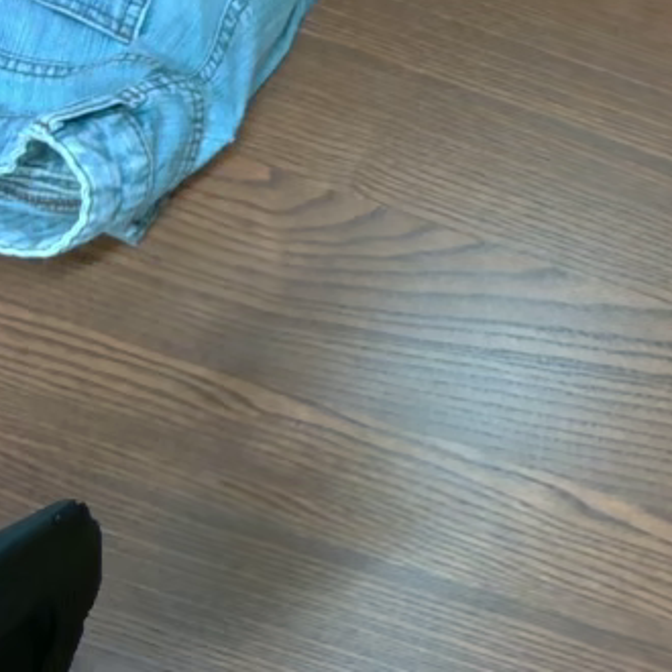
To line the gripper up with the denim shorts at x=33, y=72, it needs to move 0.201m left.
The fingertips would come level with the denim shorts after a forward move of 0.288m.
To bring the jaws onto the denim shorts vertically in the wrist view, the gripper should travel 0.032m up.
